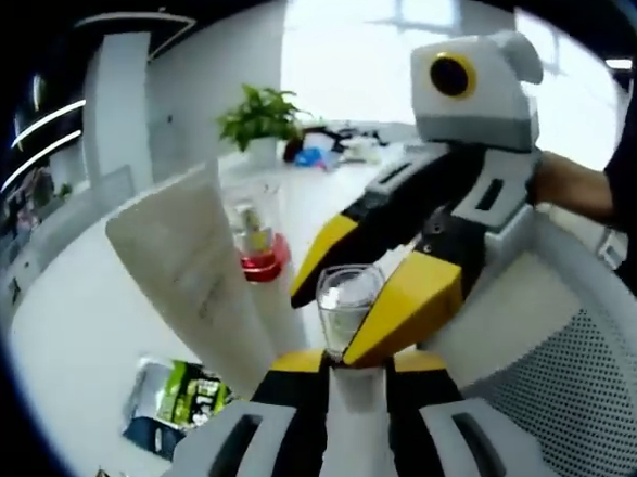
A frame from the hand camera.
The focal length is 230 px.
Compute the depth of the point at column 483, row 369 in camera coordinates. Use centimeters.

That's 15.9 cm.

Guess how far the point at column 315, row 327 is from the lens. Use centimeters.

About 23.5 cm from the camera.

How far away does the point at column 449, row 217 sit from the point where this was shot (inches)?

Roughly 3.1 in from the viewpoint.

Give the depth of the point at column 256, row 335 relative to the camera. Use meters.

0.111 m or so.

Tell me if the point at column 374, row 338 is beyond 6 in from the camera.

No

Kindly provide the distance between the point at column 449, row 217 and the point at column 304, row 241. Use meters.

About 0.320 m.

